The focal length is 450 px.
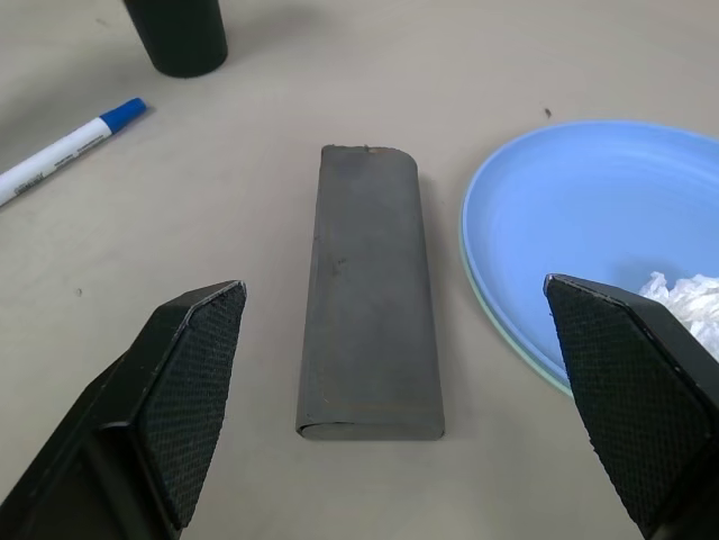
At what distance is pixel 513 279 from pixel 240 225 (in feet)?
0.516

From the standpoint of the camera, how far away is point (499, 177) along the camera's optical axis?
0.256 meters

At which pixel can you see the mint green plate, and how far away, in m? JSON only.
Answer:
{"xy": [518, 347], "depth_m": 0.200}

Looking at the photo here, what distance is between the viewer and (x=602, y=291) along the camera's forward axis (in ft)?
0.274

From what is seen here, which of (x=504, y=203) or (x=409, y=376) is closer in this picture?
(x=409, y=376)

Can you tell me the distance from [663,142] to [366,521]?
0.919 ft

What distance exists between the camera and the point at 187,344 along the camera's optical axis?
0.234ft

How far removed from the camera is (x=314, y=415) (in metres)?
0.179

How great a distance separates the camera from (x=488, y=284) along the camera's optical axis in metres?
0.221

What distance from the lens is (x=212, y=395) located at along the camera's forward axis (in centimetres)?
8.3

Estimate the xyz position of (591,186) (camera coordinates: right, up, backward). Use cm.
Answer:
(13.9, 5.0, -26.4)

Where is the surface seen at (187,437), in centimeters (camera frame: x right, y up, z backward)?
(-2.7, -2.7, -7.0)

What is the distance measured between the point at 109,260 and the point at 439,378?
0.645ft

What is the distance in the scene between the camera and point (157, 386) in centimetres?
6.3

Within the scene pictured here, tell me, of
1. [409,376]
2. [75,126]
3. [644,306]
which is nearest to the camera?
[644,306]

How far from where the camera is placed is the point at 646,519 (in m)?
0.068

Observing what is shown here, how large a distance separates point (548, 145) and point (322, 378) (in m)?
0.200

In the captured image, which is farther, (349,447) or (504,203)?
(504,203)
